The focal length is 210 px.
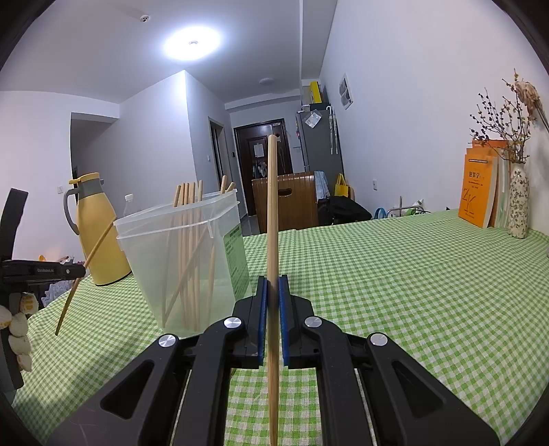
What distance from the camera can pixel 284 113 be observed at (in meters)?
4.30

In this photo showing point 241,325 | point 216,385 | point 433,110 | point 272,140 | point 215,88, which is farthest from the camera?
point 215,88

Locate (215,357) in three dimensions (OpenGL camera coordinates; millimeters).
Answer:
(-19, -42, -57)

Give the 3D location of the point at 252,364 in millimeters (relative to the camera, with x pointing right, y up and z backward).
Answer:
(-7, -49, -64)

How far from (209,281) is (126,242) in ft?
0.37

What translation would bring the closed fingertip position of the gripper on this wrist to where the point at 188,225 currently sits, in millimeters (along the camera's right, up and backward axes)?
(-84, 39, -66)

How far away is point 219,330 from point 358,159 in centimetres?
236.6

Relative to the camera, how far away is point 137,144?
8.433 ft

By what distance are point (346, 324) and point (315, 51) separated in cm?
318.4

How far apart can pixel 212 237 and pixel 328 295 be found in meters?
0.20

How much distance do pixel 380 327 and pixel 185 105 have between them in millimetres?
3127

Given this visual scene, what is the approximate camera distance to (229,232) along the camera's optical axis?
10.09 inches

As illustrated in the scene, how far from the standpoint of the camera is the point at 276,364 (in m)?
0.10

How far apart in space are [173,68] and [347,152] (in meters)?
2.71

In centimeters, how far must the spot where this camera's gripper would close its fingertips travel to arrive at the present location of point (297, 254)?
36.7

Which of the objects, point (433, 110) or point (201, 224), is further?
point (433, 110)

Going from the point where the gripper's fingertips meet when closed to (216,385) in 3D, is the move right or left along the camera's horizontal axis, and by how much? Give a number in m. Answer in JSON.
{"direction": "left", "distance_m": 0.017}

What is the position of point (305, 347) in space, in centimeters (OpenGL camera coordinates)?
(1.2, -4.3, -6.7)

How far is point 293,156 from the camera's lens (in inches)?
179.46

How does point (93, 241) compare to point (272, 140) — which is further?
point (93, 241)

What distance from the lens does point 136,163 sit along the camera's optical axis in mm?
2647

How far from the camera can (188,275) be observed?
0.704 feet

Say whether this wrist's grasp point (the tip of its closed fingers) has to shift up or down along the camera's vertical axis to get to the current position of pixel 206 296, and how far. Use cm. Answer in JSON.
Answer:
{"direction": "down", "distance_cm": 4.2}

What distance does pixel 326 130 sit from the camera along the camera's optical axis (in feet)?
9.08

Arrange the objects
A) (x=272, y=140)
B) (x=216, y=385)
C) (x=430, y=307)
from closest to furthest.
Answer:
1. (x=216, y=385)
2. (x=272, y=140)
3. (x=430, y=307)

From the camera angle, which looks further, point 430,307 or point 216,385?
point 430,307

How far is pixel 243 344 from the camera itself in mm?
69
